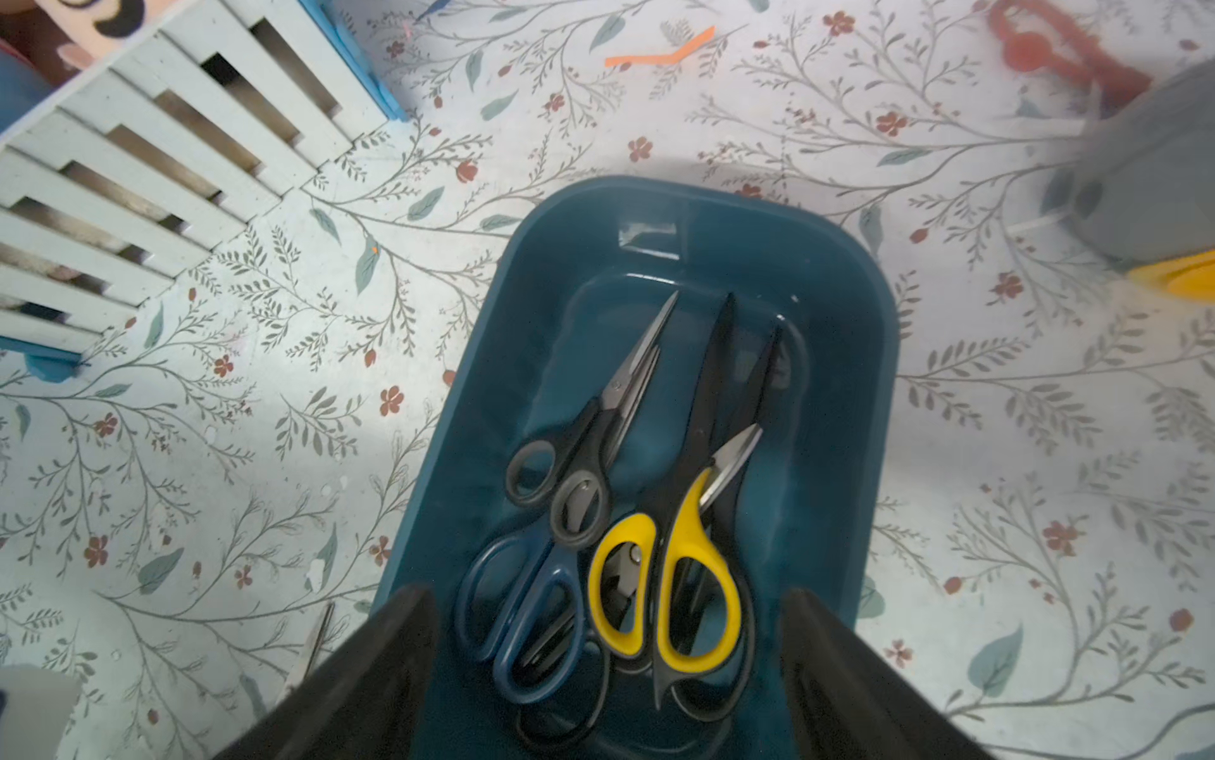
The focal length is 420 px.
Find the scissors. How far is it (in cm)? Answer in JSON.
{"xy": [550, 568], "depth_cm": 20.7}
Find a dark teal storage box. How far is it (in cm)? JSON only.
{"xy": [622, 239], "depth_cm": 23.1}
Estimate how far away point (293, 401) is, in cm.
27.2
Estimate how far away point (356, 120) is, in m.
0.30
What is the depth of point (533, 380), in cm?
24.3
